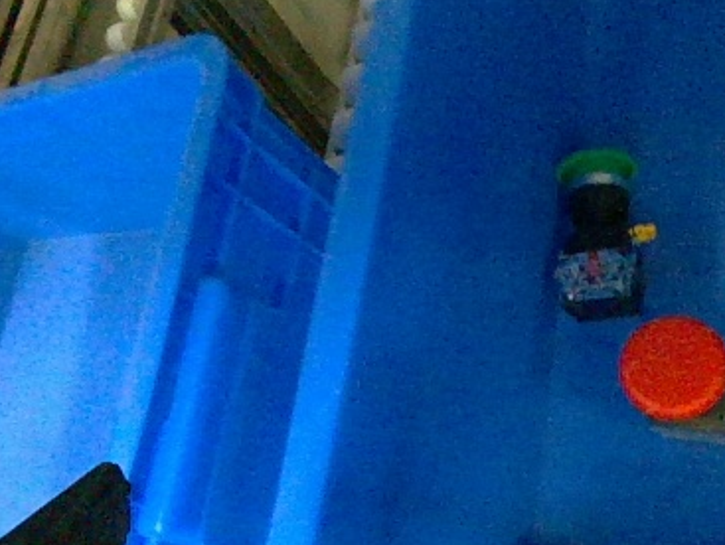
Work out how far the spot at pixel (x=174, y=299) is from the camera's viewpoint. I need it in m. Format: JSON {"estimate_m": 0.300}
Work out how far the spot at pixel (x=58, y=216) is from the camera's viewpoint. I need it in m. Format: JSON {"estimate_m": 0.582}
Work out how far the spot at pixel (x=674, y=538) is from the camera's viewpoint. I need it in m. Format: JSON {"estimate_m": 0.312}
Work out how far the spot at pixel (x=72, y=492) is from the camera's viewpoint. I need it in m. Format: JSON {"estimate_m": 0.091}
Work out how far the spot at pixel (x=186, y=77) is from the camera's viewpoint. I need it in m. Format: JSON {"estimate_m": 0.380}
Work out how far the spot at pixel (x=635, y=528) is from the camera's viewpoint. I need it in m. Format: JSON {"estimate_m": 0.322}
